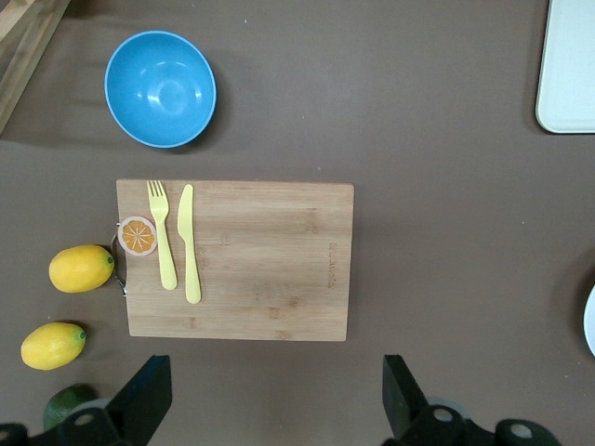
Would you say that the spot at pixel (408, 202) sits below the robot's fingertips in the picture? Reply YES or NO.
NO.
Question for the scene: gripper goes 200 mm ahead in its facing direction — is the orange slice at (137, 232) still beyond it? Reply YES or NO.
YES.
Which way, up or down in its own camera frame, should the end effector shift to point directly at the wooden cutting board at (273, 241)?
To aim directly at the wooden cutting board at (273, 241), the end effector must shift, in its own camera frame, up.
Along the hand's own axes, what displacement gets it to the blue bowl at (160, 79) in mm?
The arm brings its fingertips to the blue bowl at (160, 79) by translating the gripper 172 mm to the left, 226 mm up and 321 mm forward.
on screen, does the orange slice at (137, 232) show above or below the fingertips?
In the picture, the orange slice at (137, 232) is above the fingertips.
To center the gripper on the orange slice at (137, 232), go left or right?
To center on the orange slice at (137, 232), the arm must translate left.
